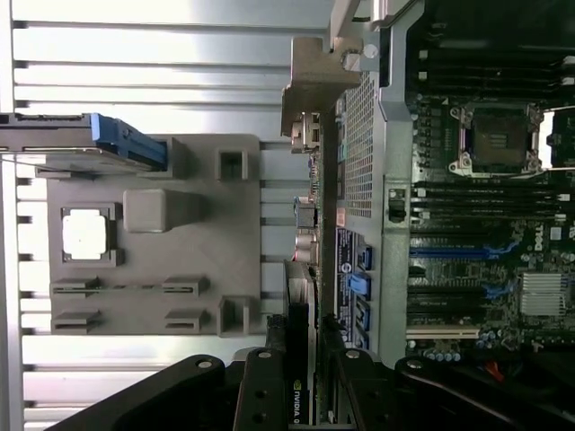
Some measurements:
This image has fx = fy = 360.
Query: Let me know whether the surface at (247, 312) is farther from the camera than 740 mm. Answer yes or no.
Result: No.
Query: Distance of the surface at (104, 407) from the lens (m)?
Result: 0.078 m.
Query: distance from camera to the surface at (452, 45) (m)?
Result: 0.349 m.
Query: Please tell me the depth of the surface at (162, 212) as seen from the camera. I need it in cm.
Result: 22.8 cm.
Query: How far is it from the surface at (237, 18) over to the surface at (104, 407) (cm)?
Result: 38.0 cm.
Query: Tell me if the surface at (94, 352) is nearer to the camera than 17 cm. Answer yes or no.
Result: No.
